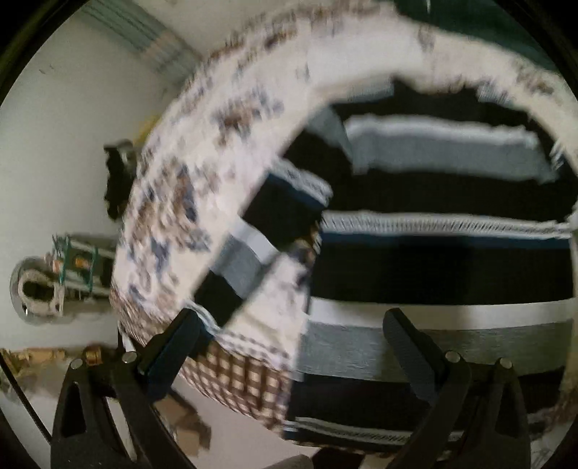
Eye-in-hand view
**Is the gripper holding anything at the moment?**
No, the gripper doesn't appear to be holding anything.

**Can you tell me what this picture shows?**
A camera above a gripper looks down at a black, grey and white striped long-sleeved top spread out on floral fabric, with some clutter on the floor to the left.

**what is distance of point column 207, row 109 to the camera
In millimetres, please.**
609 mm

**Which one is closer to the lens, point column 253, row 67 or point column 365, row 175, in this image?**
point column 365, row 175

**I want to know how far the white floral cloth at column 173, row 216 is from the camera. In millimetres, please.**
524 mm

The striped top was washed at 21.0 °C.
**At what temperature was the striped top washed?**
21.0 °C

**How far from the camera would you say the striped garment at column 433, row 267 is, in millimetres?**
241 mm

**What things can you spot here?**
A striped long-sleeved top, floral fabric, brown checked fabric, a cardboard box and black gripper fingers.

